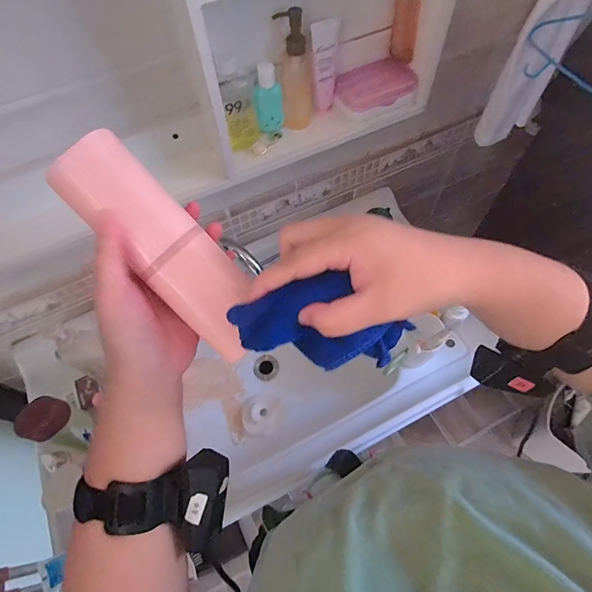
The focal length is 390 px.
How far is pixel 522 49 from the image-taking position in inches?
20.59

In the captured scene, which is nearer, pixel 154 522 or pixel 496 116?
pixel 154 522

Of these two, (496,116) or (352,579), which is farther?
(496,116)

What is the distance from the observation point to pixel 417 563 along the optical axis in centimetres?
25.6

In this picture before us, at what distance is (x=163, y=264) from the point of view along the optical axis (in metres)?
0.314

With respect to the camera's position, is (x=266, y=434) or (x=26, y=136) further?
(x=266, y=434)

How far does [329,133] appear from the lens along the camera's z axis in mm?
628

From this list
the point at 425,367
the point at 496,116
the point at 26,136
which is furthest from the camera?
the point at 425,367

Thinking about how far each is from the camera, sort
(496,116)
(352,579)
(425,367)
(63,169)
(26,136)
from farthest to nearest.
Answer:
(425,367)
(496,116)
(26,136)
(63,169)
(352,579)

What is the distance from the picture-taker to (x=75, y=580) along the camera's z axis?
0.928 ft

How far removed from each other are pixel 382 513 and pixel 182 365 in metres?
0.195

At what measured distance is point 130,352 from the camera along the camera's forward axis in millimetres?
289

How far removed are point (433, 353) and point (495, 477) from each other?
49.7cm

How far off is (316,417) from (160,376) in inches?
23.53

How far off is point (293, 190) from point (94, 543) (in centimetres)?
68.0

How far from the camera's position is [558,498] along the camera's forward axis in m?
0.266

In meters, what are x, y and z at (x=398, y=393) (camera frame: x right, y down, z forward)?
(0.207, 0.198, 0.786)

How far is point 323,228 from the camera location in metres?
0.278

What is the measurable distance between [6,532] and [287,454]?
1.640 feet

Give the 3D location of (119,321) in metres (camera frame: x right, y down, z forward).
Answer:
(-0.130, 0.019, 0.285)

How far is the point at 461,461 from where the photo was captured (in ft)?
1.026

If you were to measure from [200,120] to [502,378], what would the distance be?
51.3 cm

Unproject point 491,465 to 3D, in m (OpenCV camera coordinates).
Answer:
(0.154, 0.133, 0.305)
